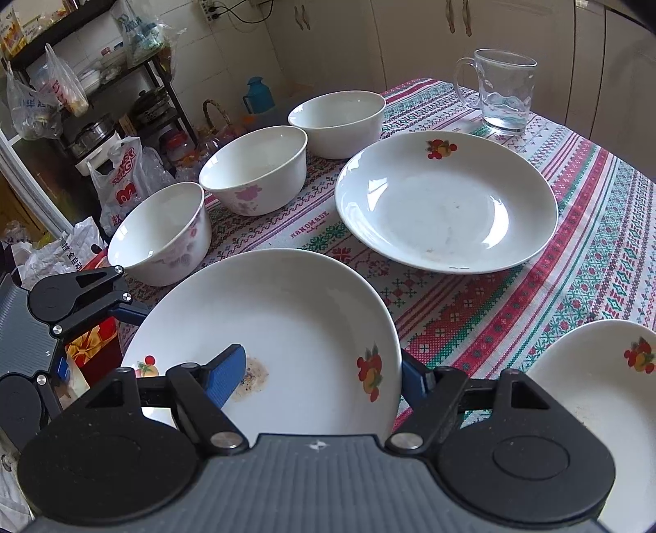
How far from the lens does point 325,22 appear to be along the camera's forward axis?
0.999 metres

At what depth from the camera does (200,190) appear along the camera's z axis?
0.257 m

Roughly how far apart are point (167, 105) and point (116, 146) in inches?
18.24

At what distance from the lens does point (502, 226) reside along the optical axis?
213 millimetres

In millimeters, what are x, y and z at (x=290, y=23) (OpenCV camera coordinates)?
(-138, -1337, 1148)

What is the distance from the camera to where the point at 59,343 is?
0.149 m

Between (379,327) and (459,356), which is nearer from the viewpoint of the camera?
(379,327)

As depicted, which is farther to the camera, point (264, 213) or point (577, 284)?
point (264, 213)

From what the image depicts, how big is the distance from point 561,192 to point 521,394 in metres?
0.265

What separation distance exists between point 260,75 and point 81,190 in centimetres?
117.0

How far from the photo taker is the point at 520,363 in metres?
0.153

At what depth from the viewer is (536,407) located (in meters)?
0.066

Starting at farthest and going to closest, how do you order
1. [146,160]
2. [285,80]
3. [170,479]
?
1. [285,80]
2. [146,160]
3. [170,479]

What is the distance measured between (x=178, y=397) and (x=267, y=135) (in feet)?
0.994

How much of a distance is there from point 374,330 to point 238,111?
5.859 feet

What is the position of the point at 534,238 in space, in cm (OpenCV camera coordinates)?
(15.5, -3.2, 17.7)

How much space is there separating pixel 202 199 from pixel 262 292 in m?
0.115

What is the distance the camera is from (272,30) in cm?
128.2

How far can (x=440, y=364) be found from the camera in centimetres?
17.0

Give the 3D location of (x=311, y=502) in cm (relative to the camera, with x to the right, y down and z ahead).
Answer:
(-0.1, 3.6, 4.1)

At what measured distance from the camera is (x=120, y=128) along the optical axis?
1.048 m

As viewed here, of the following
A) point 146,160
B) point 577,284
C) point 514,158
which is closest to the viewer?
point 577,284

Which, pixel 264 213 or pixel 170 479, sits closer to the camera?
pixel 170 479
